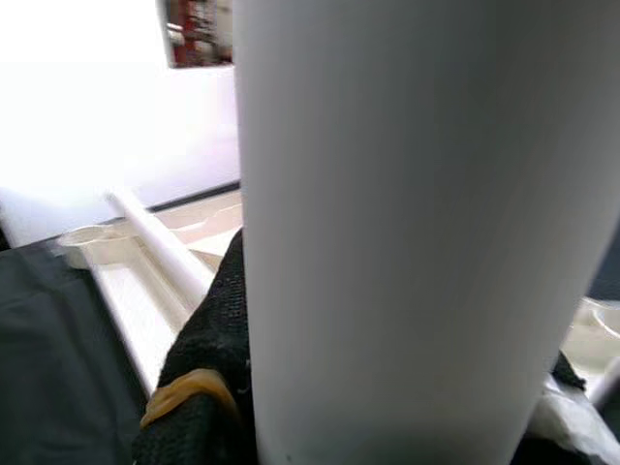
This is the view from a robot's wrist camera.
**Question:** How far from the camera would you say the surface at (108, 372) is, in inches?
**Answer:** 11.9 in

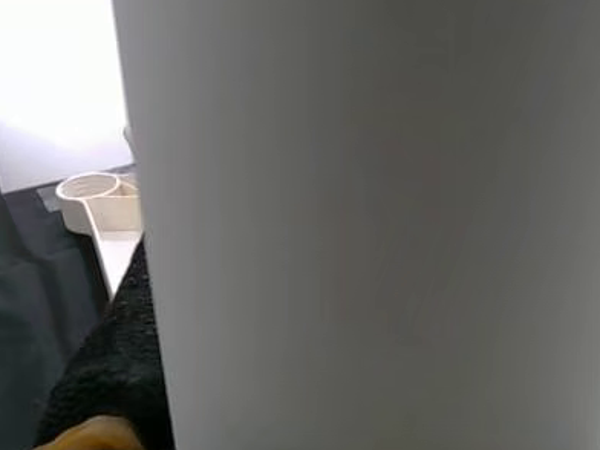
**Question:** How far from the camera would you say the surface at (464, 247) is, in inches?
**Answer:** 2.0 in

